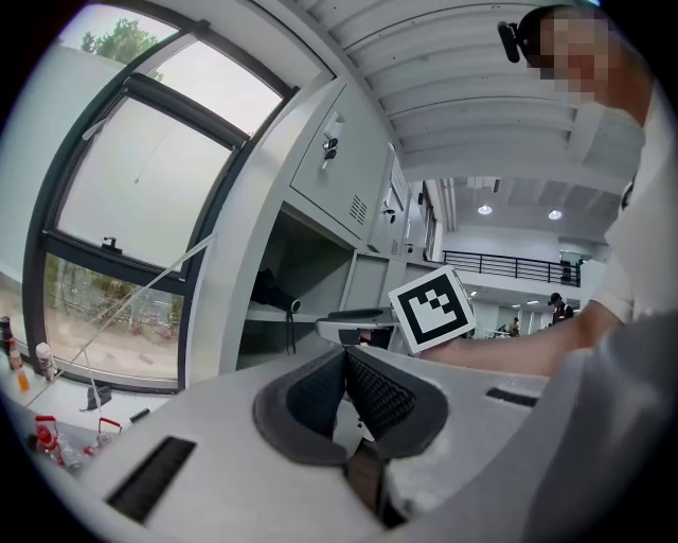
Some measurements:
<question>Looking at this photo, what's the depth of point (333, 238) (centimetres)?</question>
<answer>about 38.6 centimetres</answer>
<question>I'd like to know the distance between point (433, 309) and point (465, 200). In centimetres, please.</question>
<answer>about 631.5 centimetres</answer>
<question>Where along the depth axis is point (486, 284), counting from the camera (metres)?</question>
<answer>about 4.617 metres</answer>
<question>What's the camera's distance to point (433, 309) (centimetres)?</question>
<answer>about 13.2 centimetres</answer>
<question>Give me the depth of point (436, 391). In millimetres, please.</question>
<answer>about 49 millimetres</answer>
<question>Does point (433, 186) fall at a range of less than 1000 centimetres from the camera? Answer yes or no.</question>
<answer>yes</answer>
